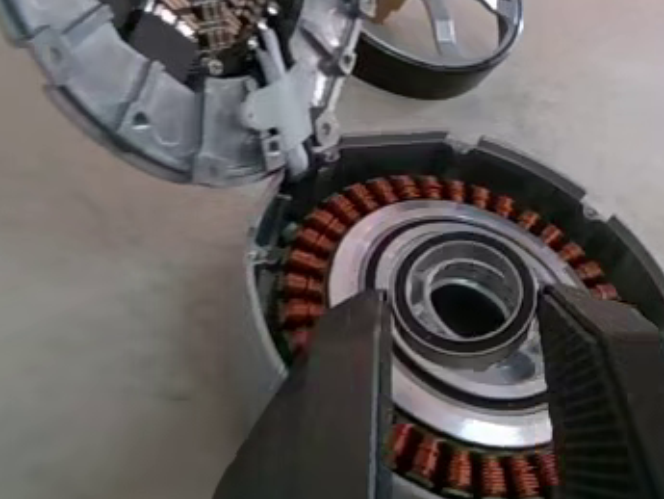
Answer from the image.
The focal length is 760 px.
1. How much distance separates the camera from pixel x=638, y=99?
a) 23.0 inches
b) 5.3 inches
c) 47.9 inches
d) 11.0 inches
d) 11.0 inches
2. Camera distance of pixel x=18, y=463?
a) 5.4 inches
b) 1.3 inches
c) 3.4 inches
d) 2.1 inches
a) 5.4 inches
3. Can you tell if pixel x=347, y=320 is closer to the camera than pixel x=435, y=149?
a) Yes
b) No
a) Yes
4. Can you tell how far pixel x=39, y=278 is from the camera?
a) 3.5 inches
b) 6.4 inches
b) 6.4 inches
5. Which object lies further away from the lens, pixel x=653, y=124 or pixel x=193, y=6?
a) pixel x=653, y=124
b) pixel x=193, y=6
a) pixel x=653, y=124
6. What distance is there between pixel x=347, y=320 and pixel x=653, y=124?
a) 4.0 inches
b) 8.7 inches
b) 8.7 inches
